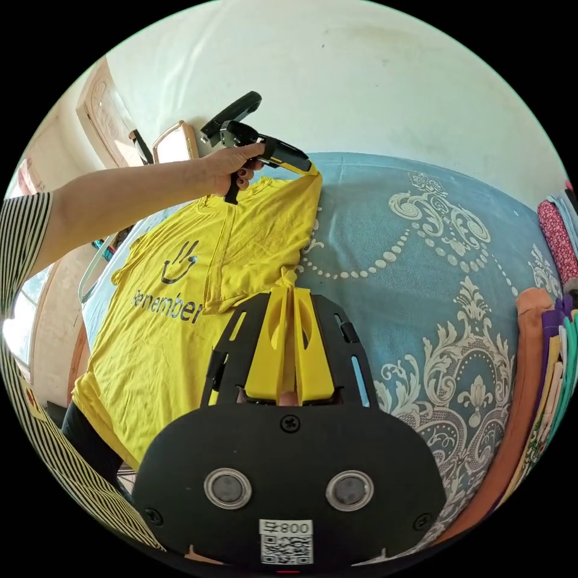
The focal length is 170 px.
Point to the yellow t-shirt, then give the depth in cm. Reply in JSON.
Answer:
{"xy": [180, 313], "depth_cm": 30.4}

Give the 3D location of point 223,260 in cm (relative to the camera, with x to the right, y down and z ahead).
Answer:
(-14.8, -7.2, 34.2)

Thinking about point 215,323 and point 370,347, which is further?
point 215,323

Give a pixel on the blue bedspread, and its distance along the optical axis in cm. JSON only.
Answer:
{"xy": [421, 253], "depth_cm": 24.5}

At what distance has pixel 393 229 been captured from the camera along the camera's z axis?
11.30 inches

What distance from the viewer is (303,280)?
281 millimetres

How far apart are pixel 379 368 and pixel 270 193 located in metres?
0.497

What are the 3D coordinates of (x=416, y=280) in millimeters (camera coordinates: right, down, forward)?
(199, -21, 226)

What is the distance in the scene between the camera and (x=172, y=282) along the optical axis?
1.208 ft

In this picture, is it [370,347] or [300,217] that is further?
[300,217]

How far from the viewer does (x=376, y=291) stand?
0.237 m

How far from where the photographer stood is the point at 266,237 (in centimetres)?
34.6

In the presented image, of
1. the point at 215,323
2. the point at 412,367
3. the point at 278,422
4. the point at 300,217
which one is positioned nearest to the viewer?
the point at 278,422

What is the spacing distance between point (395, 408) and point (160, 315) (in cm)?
47.8

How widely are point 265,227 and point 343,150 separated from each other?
560 millimetres

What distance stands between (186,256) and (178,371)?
0.986ft

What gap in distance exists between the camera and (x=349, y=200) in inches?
14.21

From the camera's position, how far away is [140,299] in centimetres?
38.3

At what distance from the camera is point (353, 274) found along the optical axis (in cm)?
25.8
